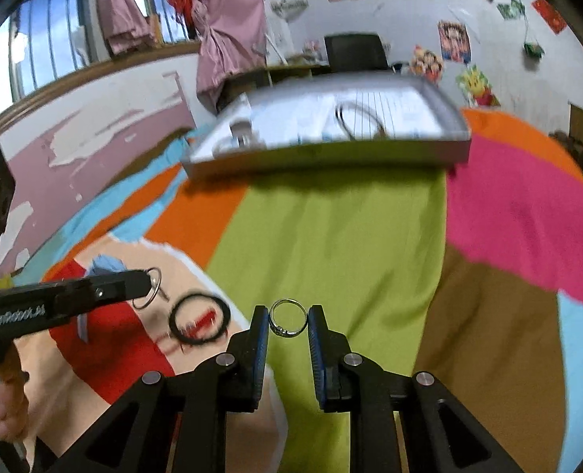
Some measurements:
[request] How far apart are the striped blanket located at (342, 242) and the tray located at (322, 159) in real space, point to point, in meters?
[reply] 0.085
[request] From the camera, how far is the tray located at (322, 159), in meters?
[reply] 0.231
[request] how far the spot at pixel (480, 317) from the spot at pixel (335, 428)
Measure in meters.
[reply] 0.127
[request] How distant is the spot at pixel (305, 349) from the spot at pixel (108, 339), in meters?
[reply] 0.189
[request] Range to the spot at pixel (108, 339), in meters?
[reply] 0.169
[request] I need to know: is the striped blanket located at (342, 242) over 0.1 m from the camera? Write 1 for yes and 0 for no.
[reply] 1
